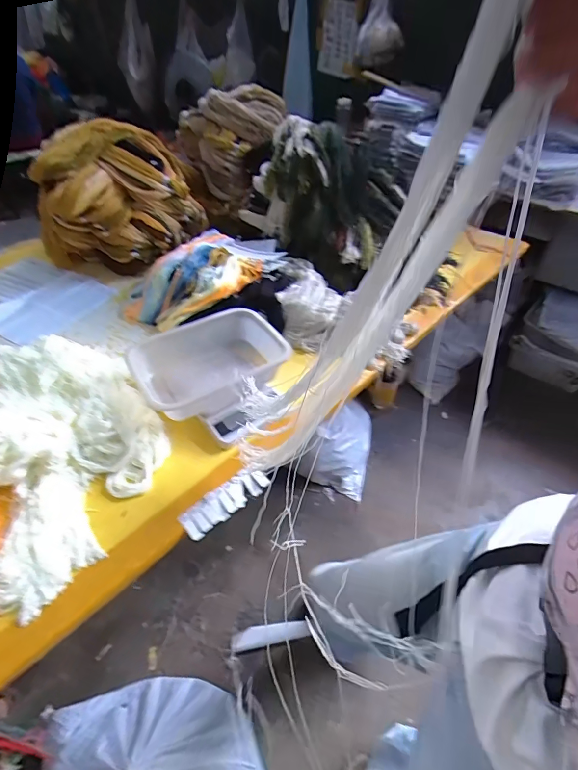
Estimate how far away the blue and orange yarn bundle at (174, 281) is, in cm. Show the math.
Edges: (131, 322), (249, 258)
True span ~ 34.8 cm
Span in pixels = sqrt((249 - 131)**2 + (322 - 258)**2) = 134 px
Focal length ~ 390 px
Depth = focal length * true span / span in pixels = 390 * 34.8 / 134 = 101.3 cm
